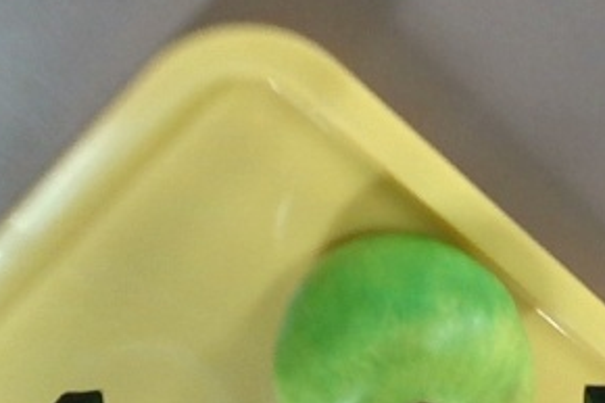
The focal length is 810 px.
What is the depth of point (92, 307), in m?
0.277
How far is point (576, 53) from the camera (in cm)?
26.9
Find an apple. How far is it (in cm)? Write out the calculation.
Position in the image: (403, 370)
Endpoints: (274, 369), (533, 369)
Apparent size = 533 - 274 = 259 px
Physical size ≈ 7.8 cm
Depth = focal length · physical size / apparent size = 810 · 7.8 / 259 = 24.4 cm
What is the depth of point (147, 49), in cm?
25.0
